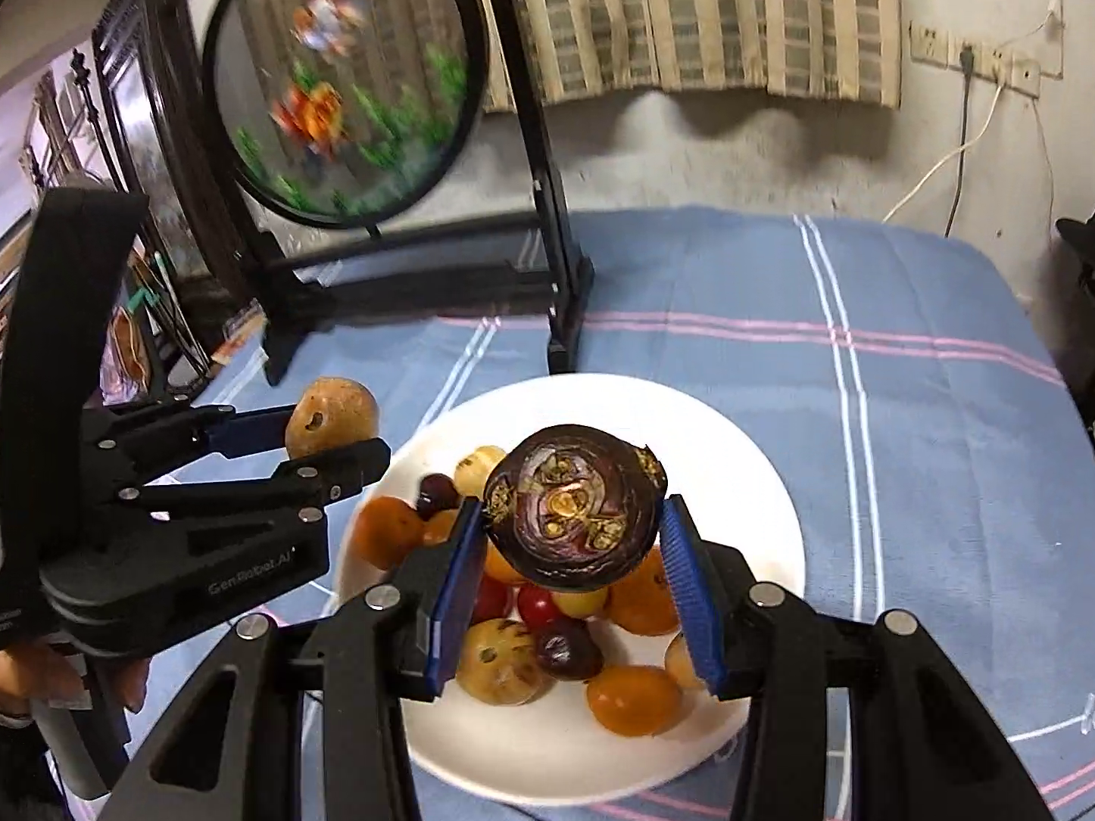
* **width of the dark purple fruit seen at (576, 520):** 1.7 in
* **distant one of the tan fruit seen at (332, 418), the dark purple fruit seen at (576, 520):** the tan fruit
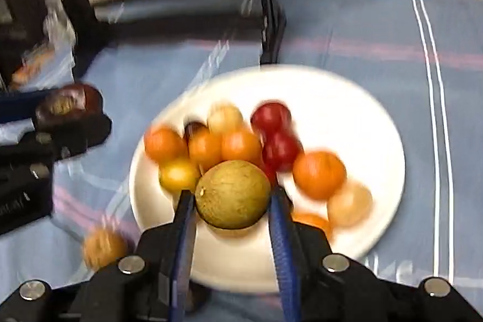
* **width of the tan round fruit seen at (234, 193):** 1.1 in
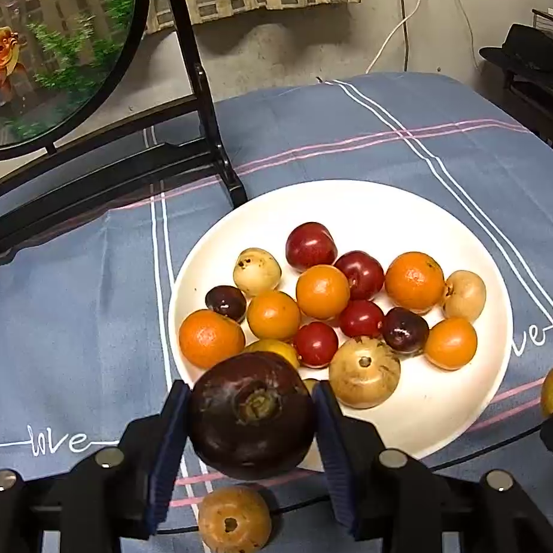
* **width of the dark purple round fruit seen at (249, 425):** 1.5 in
